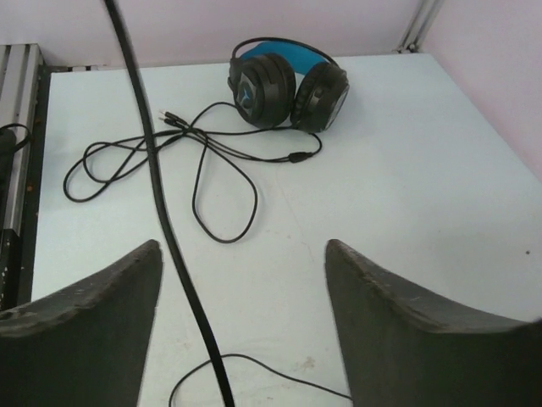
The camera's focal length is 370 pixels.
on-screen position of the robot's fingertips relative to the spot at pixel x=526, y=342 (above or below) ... above
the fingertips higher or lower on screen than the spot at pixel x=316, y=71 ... lower
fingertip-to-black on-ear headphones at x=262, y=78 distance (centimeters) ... 37.2
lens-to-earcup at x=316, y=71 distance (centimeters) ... 48.9
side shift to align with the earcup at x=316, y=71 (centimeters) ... right by 9.9
